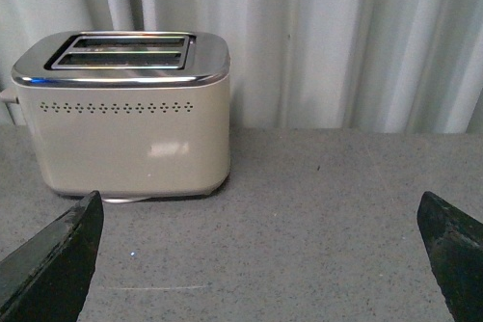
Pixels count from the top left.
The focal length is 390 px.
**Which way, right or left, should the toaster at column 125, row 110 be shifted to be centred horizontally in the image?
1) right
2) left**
1

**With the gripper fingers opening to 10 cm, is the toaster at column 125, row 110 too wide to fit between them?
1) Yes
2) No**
1

